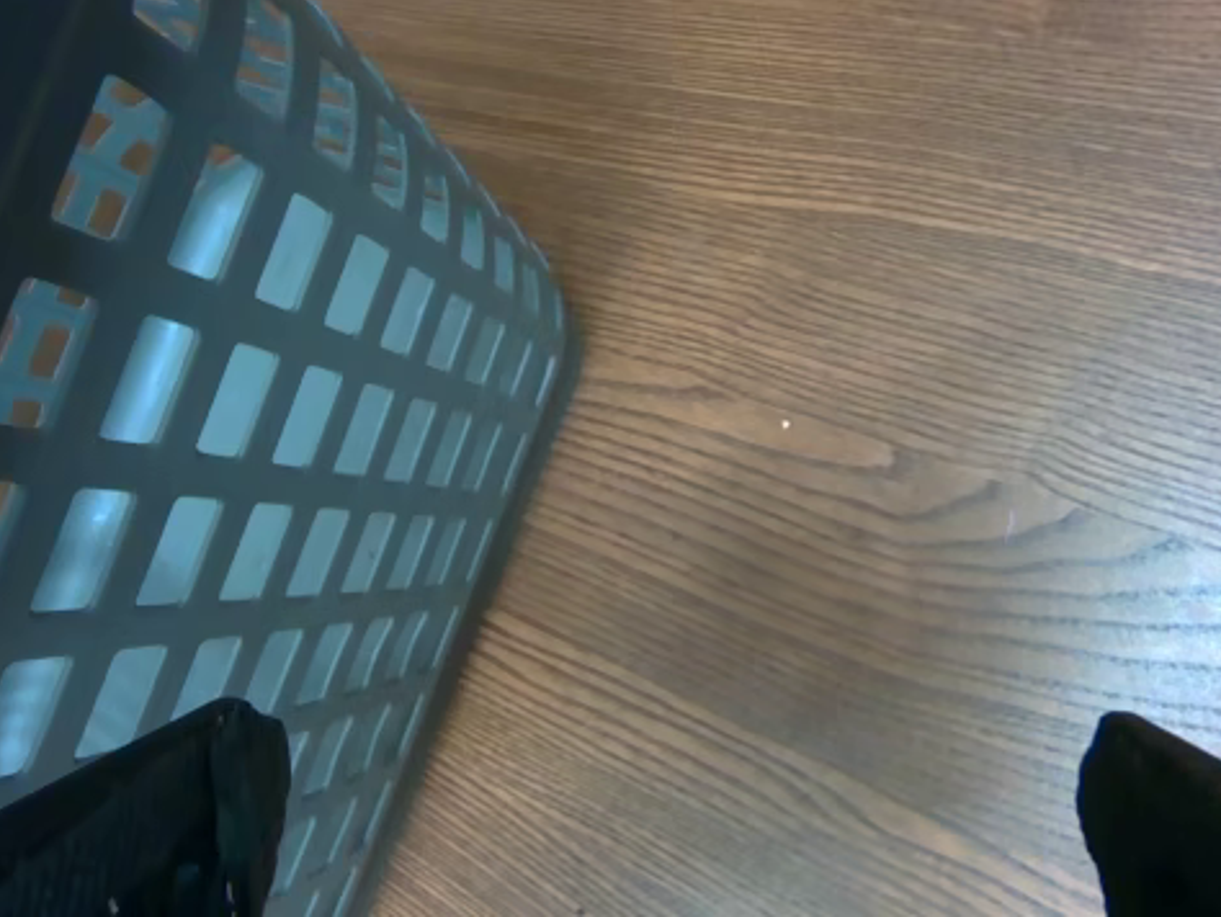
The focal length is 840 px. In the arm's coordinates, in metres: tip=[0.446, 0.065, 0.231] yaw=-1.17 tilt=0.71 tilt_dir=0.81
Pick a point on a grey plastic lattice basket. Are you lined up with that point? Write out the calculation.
Grey plastic lattice basket: pixel (212, 346)
Spot straight below the gripper: (871, 653)
Gap right in the image ≈ -0.115 m
Gap up in the image ≈ 0.069 m
Image right, in the arm's axes = (cos(yaw), sin(yaw)) = (cos(-1.17), sin(-1.17)) = (0.390, -0.921)
Image up, in the arm's axes = (-sin(yaw), cos(yaw)) = (0.921, 0.390)
Move = gap right × image right + gap up × image up = -0.115 × (0.390, -0.921) + 0.069 × (0.921, 0.390) = (0.019, 0.133) m
Goal = tip + move = (0.446, 0.065) + (0.019, 0.133) = (0.465, 0.198) m
Distance to move = √(0.019² + 0.133²) = 0.134 m
Lined up (within 0.02 m)? 0.134 ≥ 0.02, so no
